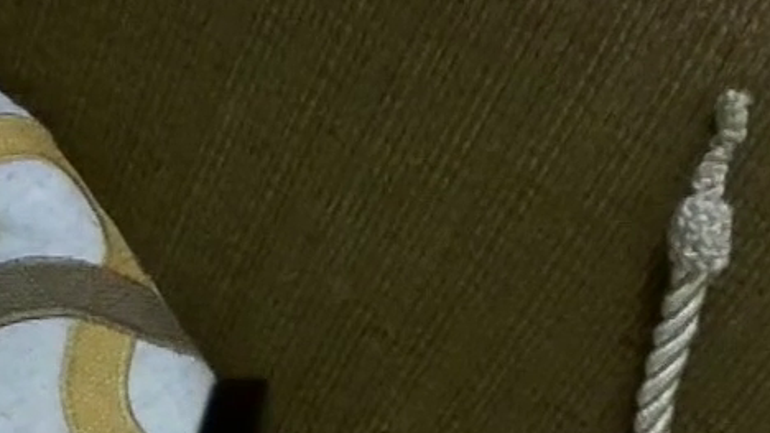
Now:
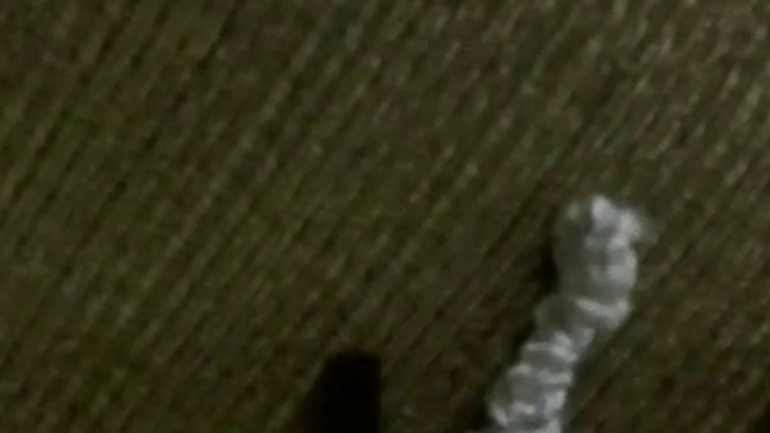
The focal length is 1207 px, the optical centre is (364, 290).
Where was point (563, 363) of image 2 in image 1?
[722, 159]
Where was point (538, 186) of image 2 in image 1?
[706, 90]
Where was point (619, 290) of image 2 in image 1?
[741, 125]
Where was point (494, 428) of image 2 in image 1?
[693, 191]
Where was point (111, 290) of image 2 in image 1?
[526, 153]
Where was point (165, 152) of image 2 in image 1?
[548, 91]
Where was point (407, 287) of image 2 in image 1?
[653, 140]
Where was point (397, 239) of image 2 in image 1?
[647, 119]
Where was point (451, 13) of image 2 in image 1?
[662, 22]
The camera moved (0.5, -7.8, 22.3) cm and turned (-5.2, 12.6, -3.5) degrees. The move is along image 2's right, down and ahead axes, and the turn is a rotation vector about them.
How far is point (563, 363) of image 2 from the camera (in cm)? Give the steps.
Same point in image 1: (722, 159)
Lens distortion: small
Without the rotation = (722, 159) rotated by (5.2, -12.6, 3.5) degrees = (460, 68)
Parallax in y = 68 - 363 = -295 px
Pixels from centre = 68 - 290 = -222 px
Depth = (focal length × move down - pixels from centre × move ahead) / parallax = (1207 × (-7.8) - (-222) × 22.3) / (-295) = (-9414.6 - (-4950.6)) / (-295) = -4464 / (-295) = 15.1 cm
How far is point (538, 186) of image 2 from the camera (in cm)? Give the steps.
Same point in image 1: (706, 90)
Lens distortion: small
Without the rotation = (706, 90) rotated by (5.2, -12.6, 3.5) degrees = (450, -2)
Parallax in y = -2 - 186 = -188 px
Pixels from centre = -2 - 290 = -292 px
Depth = (focal length × move down - pixels from centre × move ahead) / parallax = (1207 × (-7.8) - (-292) × 22.3) / (-188) = (-9414.6 - (-6511.6)) / (-188) = -2903 / (-188) = 15.4 cm
